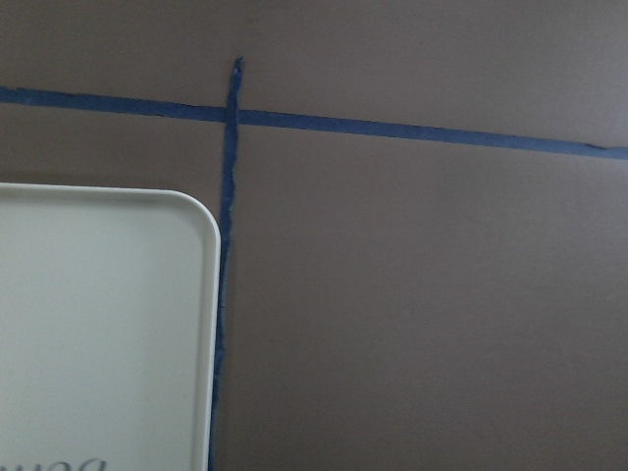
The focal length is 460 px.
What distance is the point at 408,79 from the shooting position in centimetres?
33.6

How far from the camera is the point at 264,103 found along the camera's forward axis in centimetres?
31.4

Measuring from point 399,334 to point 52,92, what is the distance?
288mm

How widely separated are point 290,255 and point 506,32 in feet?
0.783

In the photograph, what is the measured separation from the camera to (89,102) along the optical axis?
0.950ft

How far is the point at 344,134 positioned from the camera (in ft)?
1.075

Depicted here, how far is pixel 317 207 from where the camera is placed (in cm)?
32.6

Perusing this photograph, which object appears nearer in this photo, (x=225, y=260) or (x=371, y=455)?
(x=225, y=260)

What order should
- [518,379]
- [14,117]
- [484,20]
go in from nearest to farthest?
[14,117], [484,20], [518,379]

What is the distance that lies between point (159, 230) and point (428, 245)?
7.67 inches

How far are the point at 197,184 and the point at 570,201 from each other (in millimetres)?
295

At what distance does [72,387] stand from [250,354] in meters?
0.116

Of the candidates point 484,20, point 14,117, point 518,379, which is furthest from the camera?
point 518,379

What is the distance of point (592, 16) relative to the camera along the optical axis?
366 millimetres

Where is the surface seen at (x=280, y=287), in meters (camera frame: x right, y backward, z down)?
(-0.024, -0.324, 0.035)

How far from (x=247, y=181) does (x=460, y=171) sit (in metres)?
0.162

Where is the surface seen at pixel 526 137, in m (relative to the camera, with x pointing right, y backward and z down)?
(0.167, -0.360, -0.079)

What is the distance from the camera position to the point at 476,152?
0.351 metres

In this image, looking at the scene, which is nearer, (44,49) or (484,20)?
(44,49)

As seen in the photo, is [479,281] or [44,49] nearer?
[44,49]

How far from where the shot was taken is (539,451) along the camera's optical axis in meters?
0.381

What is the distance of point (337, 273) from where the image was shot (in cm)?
33.3

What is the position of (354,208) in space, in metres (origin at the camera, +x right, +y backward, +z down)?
(0.029, -0.333, -0.022)
